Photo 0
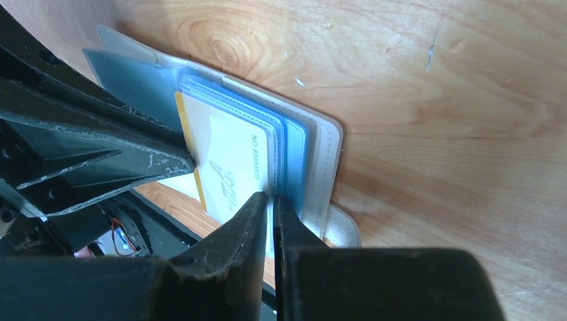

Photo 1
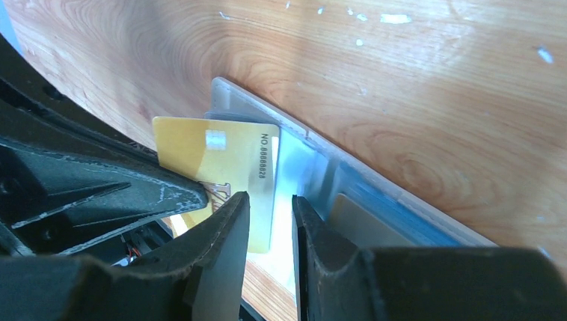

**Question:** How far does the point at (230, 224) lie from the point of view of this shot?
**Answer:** I'd say 10.6 centimetres.

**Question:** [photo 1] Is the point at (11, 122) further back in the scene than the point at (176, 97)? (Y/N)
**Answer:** N

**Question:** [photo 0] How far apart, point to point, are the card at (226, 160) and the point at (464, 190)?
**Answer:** Somewhere around 9.9 centimetres.

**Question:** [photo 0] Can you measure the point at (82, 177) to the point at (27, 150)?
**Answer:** Just about 2.6 centimetres.

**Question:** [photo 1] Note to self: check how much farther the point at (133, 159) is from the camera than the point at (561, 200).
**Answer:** 6.2 centimetres, approximately.

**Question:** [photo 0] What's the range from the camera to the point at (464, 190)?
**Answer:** I'd say 9.6 centimetres.

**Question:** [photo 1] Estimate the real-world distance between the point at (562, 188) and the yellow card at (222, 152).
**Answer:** Estimated: 11.7 centimetres.

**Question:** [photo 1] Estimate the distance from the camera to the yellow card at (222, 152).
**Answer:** About 14.5 centimetres from the camera.

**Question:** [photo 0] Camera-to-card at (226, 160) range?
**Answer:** 15.2 centimetres from the camera.

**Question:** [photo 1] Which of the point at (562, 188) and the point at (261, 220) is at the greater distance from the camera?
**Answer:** the point at (261, 220)

